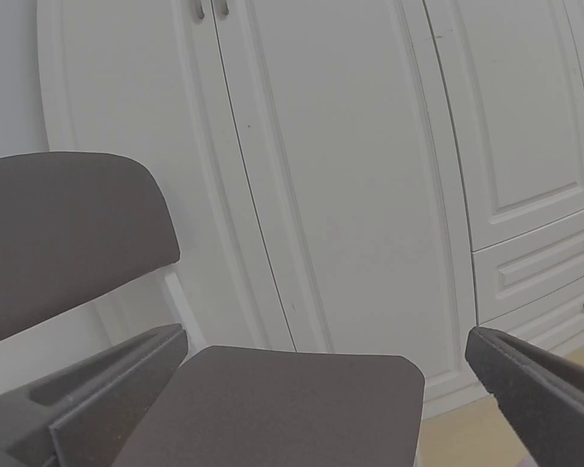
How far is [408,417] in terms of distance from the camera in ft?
0.971

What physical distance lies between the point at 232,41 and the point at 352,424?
592 millimetres

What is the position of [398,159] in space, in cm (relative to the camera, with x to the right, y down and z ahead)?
(19.4, -13.2, 53.3)

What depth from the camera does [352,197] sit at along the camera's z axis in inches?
21.72

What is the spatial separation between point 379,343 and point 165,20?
2.517 feet

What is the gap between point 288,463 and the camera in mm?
277

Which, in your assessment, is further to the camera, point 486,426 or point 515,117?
point 486,426

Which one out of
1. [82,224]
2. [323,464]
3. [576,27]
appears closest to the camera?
[323,464]

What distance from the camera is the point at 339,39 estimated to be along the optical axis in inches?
18.75

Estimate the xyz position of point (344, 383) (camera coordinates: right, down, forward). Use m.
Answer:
(0.061, 0.188, 0.369)

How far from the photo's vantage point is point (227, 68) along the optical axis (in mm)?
493

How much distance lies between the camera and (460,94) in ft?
1.631

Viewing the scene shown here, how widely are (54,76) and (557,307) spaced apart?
4.174ft

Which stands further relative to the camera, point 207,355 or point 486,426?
point 486,426

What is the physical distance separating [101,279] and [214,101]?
0.339 metres

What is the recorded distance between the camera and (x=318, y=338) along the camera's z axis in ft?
2.060

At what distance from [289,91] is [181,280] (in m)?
0.410

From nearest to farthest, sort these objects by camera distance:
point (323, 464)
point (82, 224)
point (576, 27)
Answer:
point (323, 464)
point (82, 224)
point (576, 27)

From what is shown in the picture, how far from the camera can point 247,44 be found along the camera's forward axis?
1.578 ft

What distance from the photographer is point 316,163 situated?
1.758 ft

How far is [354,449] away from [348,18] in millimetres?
628

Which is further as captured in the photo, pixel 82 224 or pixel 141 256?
pixel 141 256

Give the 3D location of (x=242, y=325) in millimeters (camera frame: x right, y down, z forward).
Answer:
(-100, 185, 621)
